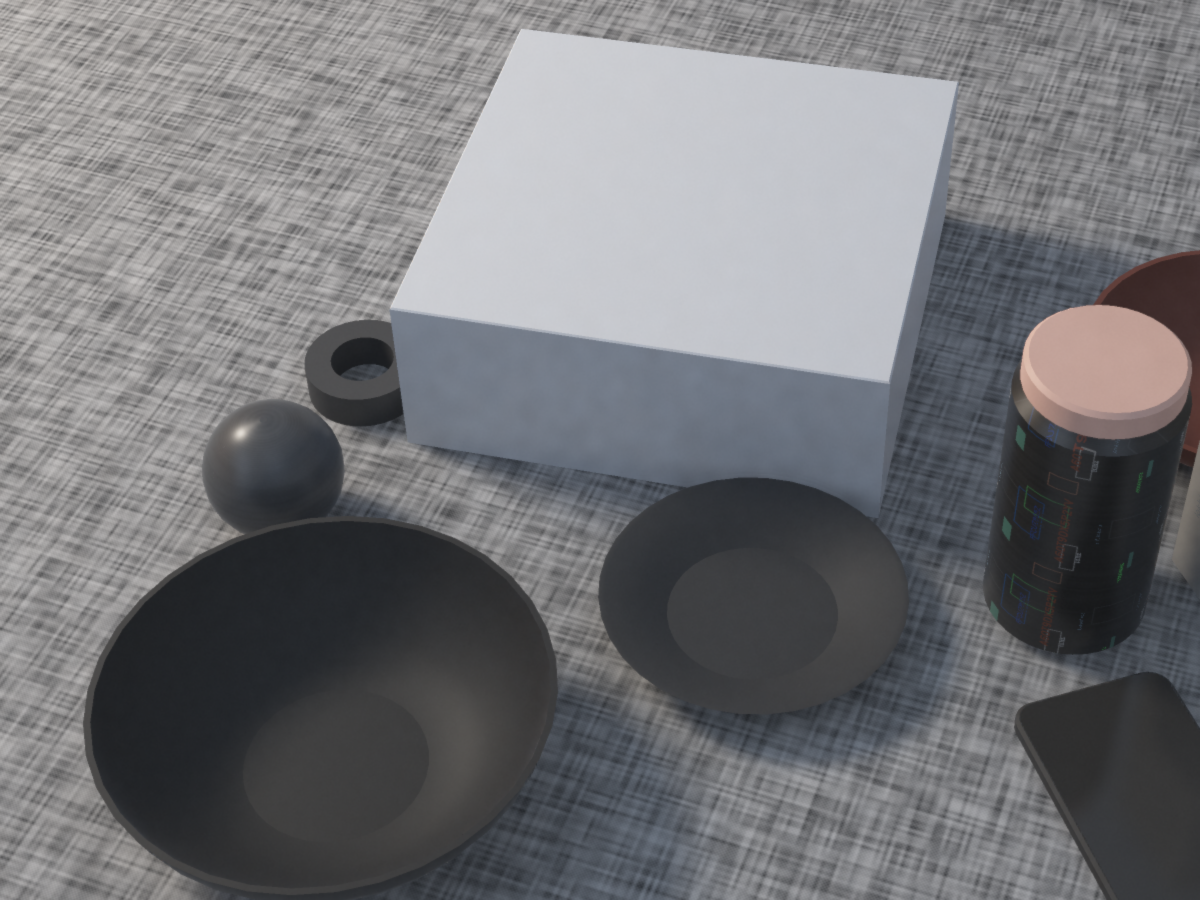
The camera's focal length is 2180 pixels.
The z-distance from the camera to the spot at (1124,705) is 94.9 cm.
The ball at (272,465) lies at roughly 99.7 cm from the camera.
Of the box at (680,267) and the jar at (1086,477), the one farther from the camera is the box.
The bowl at (321,708) and the box at (680,267) are 26.7 cm apart.
Measured from the camera, the spot at (521,269) is 103.6 cm away.
